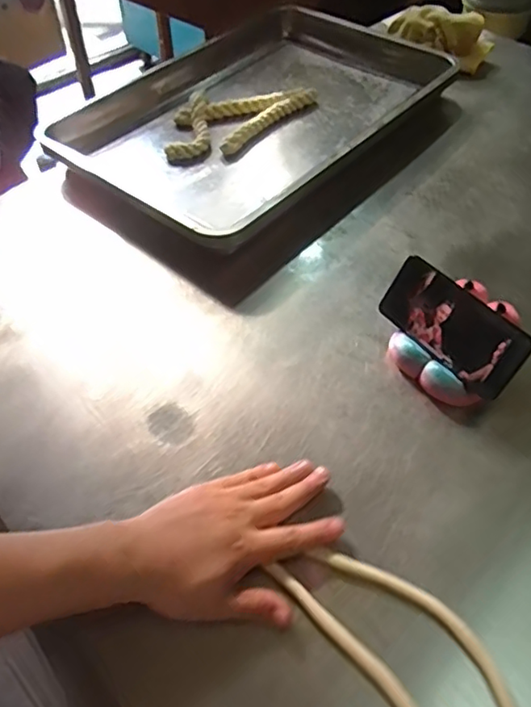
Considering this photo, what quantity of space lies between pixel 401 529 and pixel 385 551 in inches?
1.08

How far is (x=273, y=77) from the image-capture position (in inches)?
42.77

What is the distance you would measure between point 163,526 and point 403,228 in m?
0.516

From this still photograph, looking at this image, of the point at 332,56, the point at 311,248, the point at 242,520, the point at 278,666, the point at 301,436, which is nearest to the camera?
the point at 278,666

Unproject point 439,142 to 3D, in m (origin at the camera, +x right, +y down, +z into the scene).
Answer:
(0.279, -0.339, 0.912)

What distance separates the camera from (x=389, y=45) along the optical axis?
1.087m

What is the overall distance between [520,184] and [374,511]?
56.3 cm

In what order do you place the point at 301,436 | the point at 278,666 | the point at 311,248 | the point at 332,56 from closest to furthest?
1. the point at 278,666
2. the point at 301,436
3. the point at 311,248
4. the point at 332,56

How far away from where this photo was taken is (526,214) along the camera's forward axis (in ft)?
2.614

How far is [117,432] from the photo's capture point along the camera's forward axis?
59.0cm

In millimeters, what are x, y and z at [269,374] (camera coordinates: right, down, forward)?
(5, 22, 630)

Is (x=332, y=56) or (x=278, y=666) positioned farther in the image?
(x=332, y=56)

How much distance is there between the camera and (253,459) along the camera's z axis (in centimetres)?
57.3

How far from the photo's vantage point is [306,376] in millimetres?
632

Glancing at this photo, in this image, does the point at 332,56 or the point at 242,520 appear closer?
the point at 242,520

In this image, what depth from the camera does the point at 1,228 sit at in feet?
2.786

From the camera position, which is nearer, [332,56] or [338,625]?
[338,625]

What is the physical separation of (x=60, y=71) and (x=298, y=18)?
1.729m

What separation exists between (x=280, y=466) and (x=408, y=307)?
22.1 cm

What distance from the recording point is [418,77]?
3.293ft

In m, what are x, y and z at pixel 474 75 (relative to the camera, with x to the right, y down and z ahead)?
(0.387, -0.516, 1.050)

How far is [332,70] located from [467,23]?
254 mm

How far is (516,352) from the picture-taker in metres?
0.556
